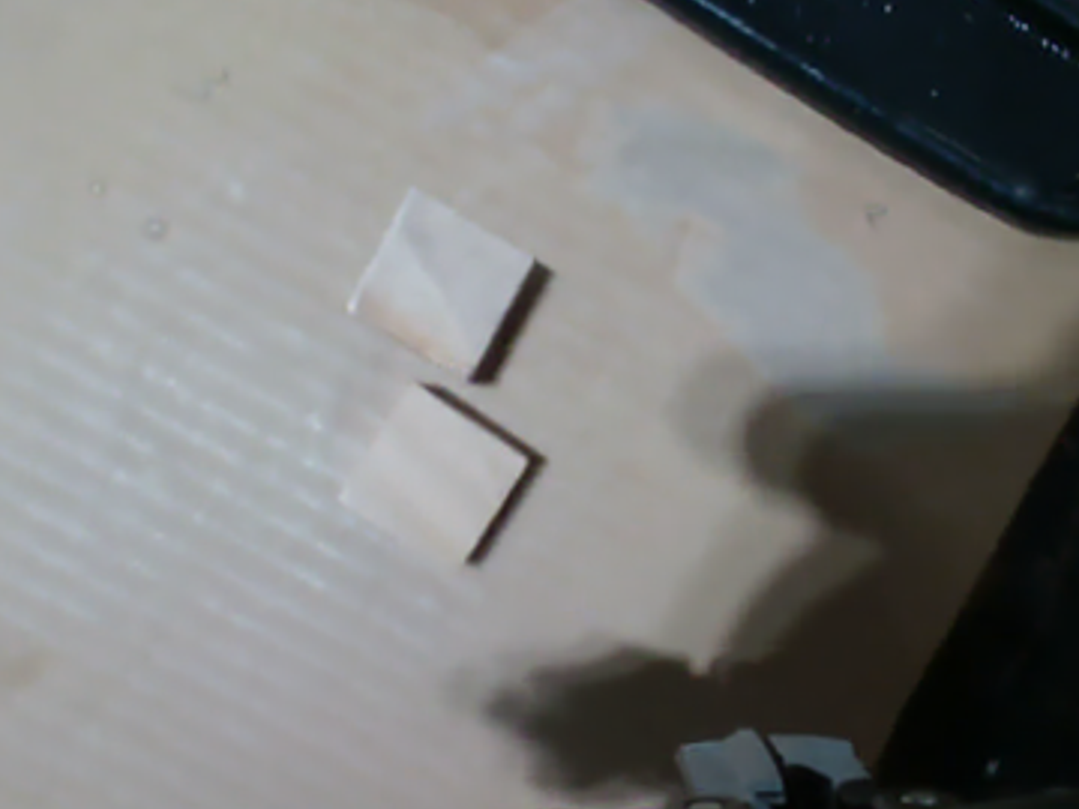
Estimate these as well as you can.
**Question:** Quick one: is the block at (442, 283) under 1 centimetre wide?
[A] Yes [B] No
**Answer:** B

